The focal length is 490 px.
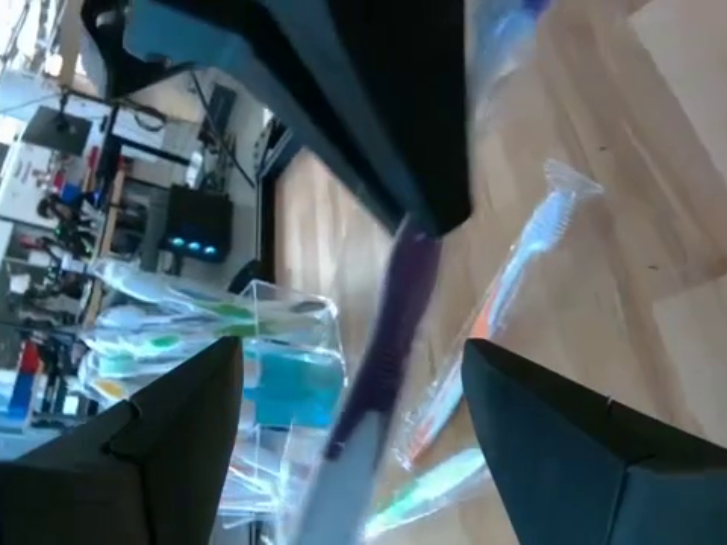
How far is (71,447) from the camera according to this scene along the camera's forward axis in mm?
57

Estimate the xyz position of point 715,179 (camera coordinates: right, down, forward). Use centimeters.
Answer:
(14.1, -3.7, 20.9)

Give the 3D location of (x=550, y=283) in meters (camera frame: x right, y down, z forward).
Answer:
(0.096, 0.006, 0.263)

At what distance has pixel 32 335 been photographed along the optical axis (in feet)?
10.509

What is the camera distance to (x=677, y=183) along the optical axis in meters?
0.221

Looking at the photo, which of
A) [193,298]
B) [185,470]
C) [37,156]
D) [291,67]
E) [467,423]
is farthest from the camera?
[37,156]

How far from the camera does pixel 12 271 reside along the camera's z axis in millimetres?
3236

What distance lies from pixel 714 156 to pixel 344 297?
0.280 meters

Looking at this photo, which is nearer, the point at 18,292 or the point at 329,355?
the point at 329,355

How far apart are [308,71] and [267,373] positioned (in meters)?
0.304

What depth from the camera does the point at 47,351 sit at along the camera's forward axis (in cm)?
321.8

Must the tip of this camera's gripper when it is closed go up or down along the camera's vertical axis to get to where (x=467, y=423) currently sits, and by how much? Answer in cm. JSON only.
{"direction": "down", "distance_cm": 6.6}

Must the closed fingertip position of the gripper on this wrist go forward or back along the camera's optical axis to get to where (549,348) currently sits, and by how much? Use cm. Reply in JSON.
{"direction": "forward", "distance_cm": 14.5}

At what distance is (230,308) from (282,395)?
0.077 meters

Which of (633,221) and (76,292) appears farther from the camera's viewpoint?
(76,292)

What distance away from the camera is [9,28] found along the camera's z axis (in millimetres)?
3451

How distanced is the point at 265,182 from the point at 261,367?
32.2cm

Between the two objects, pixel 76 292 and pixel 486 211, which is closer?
pixel 486 211

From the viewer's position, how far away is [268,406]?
356 mm

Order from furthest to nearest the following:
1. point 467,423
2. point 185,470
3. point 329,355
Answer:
point 329,355, point 467,423, point 185,470

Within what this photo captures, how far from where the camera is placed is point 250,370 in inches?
3.44

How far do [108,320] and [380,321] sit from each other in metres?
0.334

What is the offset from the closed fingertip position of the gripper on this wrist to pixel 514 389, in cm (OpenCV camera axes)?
(2.5, 0.0, -2.5)

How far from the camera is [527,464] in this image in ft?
0.268

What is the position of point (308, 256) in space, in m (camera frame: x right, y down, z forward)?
(-0.059, -0.016, 0.509)

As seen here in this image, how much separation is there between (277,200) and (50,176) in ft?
11.978

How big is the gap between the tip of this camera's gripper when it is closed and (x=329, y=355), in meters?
0.299
